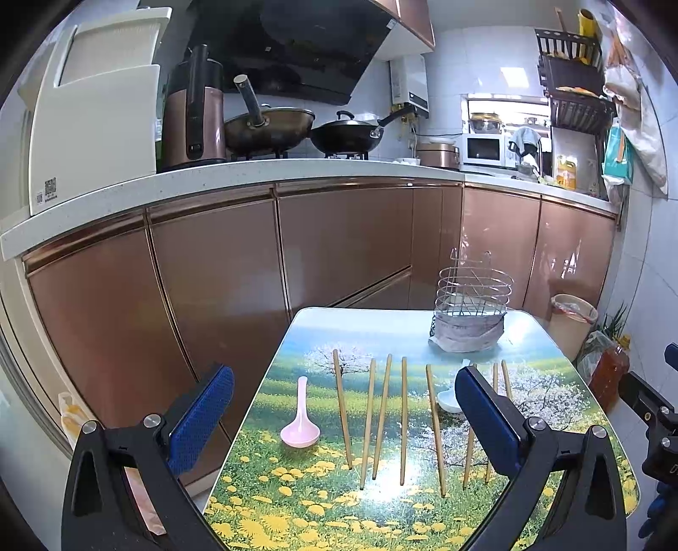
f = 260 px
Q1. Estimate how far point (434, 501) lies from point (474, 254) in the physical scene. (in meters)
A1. 1.379 m.

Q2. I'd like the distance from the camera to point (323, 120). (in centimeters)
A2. 114.1 cm.

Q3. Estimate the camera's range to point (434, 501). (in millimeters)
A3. 206 mm.

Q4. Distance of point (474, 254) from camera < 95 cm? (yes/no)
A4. No.

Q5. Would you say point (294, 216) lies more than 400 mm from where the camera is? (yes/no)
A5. Yes.

